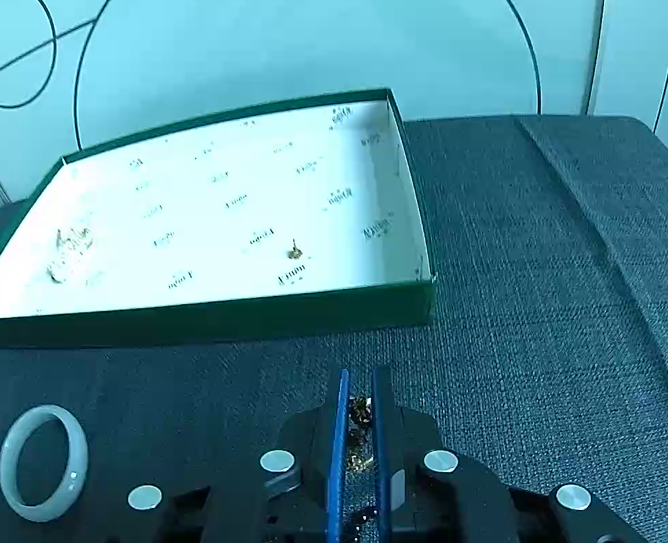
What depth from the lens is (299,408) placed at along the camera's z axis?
18.8cm

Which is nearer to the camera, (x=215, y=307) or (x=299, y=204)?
(x=215, y=307)

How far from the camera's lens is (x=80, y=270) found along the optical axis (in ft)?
0.918

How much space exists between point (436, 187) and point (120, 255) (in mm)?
232

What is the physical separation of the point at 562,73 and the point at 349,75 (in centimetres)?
21.9

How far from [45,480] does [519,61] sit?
1.625ft

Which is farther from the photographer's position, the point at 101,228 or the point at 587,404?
the point at 101,228

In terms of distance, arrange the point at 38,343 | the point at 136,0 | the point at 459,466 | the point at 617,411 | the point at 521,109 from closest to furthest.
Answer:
the point at 459,466 → the point at 617,411 → the point at 38,343 → the point at 136,0 → the point at 521,109

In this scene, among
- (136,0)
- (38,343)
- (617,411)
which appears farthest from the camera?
(136,0)

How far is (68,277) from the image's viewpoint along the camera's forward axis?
27.7 centimetres

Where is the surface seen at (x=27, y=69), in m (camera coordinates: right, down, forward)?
(-0.326, -0.210, 0.321)

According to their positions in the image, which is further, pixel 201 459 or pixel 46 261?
pixel 46 261

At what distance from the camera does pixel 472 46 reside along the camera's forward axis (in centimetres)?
33.9

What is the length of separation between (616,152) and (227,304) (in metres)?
0.327

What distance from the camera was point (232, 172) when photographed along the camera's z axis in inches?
13.00

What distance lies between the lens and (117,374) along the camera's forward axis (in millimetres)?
214

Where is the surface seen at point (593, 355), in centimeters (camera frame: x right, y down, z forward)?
(12.9, 4.2, 18.1)

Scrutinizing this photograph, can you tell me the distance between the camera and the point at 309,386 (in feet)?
0.643

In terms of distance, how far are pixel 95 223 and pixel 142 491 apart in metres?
0.313

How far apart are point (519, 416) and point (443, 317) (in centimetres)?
6.5

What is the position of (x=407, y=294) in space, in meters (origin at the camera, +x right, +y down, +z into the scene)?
(0.033, 0.010, 0.187)

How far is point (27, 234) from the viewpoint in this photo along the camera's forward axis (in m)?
0.306

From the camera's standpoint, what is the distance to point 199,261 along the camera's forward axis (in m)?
0.264
